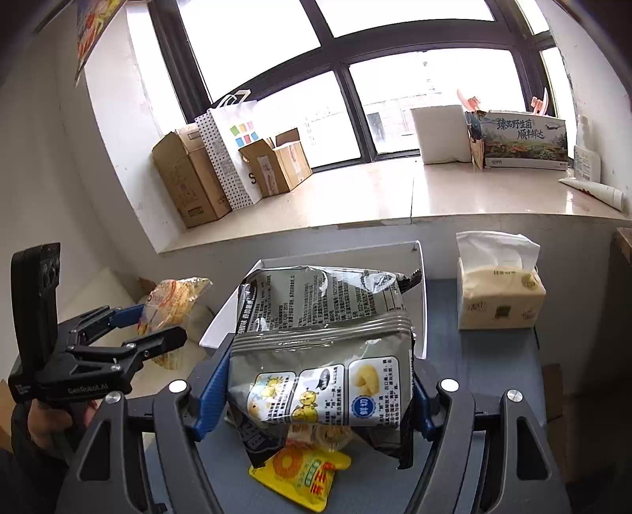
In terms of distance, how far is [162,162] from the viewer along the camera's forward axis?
0.76m

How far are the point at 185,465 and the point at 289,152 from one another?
909 millimetres

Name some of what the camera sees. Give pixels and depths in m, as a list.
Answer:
- grey snack bag (322,372): 0.081 m
- table (490,380): 0.231 m

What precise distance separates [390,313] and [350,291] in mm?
20

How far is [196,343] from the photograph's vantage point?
0.92m

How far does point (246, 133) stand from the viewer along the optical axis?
2.636 ft

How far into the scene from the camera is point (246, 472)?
23.6 centimetres

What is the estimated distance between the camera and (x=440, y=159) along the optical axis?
0.59 metres

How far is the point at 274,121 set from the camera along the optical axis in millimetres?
907

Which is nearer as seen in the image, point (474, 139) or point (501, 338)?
point (501, 338)

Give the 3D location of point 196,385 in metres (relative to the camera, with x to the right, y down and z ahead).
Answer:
(-0.041, 0.040, 0.074)

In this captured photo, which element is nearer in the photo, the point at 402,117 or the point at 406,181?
the point at 406,181

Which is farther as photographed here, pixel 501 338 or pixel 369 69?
pixel 369 69

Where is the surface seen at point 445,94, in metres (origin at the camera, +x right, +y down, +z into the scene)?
(0.477, -0.639, 0.589)

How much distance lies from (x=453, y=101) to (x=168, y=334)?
100.1 cm

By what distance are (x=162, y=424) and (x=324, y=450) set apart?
0.780 ft

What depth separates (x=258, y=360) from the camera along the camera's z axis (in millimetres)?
89

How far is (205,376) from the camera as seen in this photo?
0.259 feet
